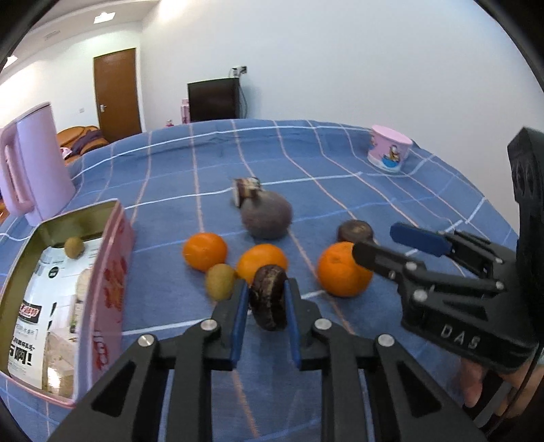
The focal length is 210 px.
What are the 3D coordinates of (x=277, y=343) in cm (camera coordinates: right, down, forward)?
(0.8, 7.5, 12.7)

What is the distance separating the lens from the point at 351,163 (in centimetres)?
39.5

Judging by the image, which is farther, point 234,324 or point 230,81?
point 230,81

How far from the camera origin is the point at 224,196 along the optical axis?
0.870 feet

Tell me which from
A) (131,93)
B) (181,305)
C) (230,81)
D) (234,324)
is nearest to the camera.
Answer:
(234,324)

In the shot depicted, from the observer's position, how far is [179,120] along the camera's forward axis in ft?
7.558

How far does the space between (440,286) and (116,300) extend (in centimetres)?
21.5

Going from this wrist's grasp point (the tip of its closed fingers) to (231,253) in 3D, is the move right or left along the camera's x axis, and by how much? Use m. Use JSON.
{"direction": "left", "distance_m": 0.031}

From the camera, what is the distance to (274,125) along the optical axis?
398 mm

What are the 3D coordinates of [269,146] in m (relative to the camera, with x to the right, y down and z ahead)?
(0.006, -0.171, 0.391)

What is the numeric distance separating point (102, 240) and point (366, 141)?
1.806ft

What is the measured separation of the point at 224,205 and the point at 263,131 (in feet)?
0.754

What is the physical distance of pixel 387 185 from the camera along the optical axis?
326 mm

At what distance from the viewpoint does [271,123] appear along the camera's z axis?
40.0 centimetres

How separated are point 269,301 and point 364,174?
1.064 feet

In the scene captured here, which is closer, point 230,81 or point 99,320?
point 99,320

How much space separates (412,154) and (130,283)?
0.608 meters

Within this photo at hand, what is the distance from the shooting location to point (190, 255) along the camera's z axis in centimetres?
15.9

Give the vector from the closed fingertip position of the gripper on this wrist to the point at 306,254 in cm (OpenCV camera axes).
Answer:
(3.9, -1.4, 6.2)

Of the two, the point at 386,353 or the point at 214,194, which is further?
the point at 214,194

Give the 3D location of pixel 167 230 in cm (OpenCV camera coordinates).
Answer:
(-10.8, -0.2, 21.0)

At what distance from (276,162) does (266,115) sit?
1301 mm

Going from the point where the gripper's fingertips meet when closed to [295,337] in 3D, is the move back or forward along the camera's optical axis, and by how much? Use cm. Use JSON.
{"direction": "back", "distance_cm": 5.7}

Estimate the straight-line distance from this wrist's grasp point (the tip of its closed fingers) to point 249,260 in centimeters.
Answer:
2.6

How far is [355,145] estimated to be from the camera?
438mm

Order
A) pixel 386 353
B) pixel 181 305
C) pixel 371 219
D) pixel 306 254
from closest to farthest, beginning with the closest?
pixel 386 353, pixel 181 305, pixel 306 254, pixel 371 219

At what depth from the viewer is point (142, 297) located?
14.6cm
